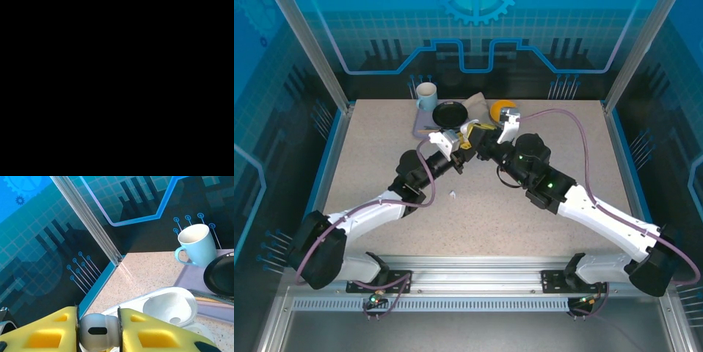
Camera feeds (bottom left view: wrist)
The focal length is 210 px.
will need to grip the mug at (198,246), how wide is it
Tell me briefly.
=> Roughly 10.2 centimeters.
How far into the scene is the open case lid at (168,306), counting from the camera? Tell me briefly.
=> 11.5 centimeters.
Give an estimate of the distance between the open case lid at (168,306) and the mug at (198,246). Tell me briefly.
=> That's roughly 48.9 centimeters.
